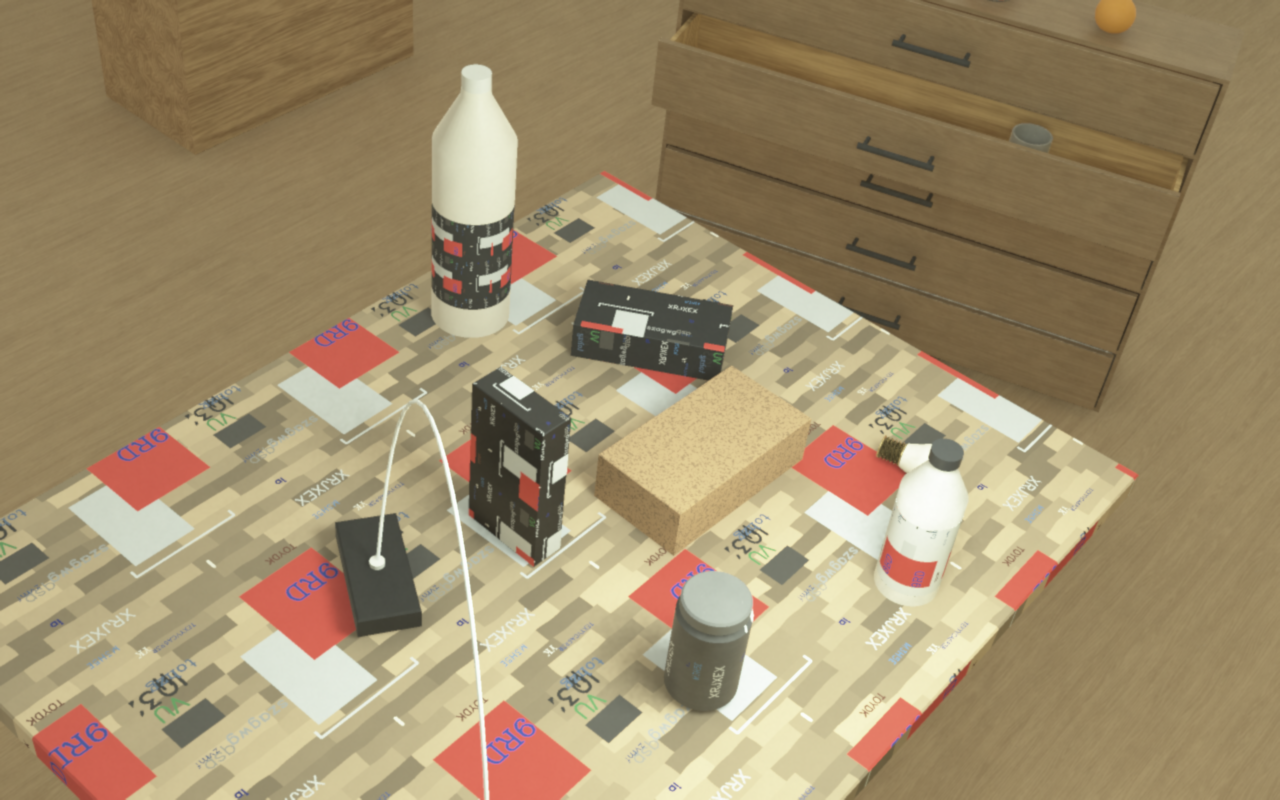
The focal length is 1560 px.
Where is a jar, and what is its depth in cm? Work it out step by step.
Location: (708, 640)
Opposite edges: (671, 634), (746, 647)
Apparent span = √((746 − 671)² + (647 − 634)²) = 76 px
Physical span ≈ 6.5 cm
Distance from the camera = focal length × physical span / apparent span = 1560 × 6.5 / 76 = 133.4 cm
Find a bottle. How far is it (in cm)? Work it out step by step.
Location: (472, 211)
Opposite edges: (432, 201), (514, 201)
Apparent span = 514 − 432 = 82 px
Physical span ≈ 8.6 cm
Distance from the camera = focal length × physical span / apparent span = 1560 × 8.6 / 82 = 163.6 cm
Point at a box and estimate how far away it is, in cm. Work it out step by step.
Location: (651, 330)
Opposite edges: (576, 317), (726, 343)
Apparent span = √((726 − 576)² + (343 − 317)²) = 152 px
Physical span ≈ 16.6 cm
Distance from the camera = focal length × physical span / apparent span = 1560 × 16.6 / 152 = 170.4 cm
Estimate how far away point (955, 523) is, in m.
1.436
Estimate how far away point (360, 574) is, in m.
1.437
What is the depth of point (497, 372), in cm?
143.4
